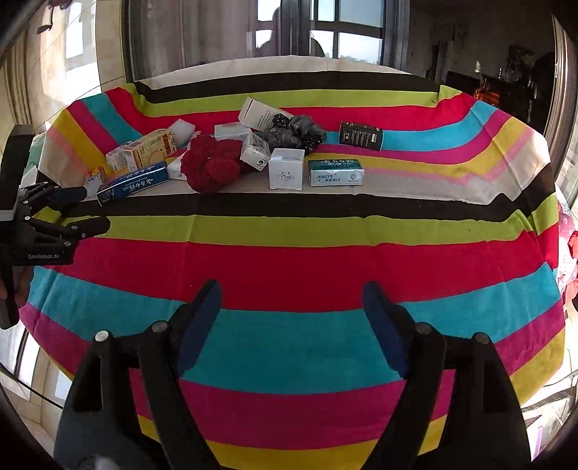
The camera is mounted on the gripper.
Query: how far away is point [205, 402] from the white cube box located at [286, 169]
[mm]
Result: 246
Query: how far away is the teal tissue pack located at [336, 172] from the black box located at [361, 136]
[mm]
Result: 166
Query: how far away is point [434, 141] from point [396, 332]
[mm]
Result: 481
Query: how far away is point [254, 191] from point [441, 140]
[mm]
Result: 422
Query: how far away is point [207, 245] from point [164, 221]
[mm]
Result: 77
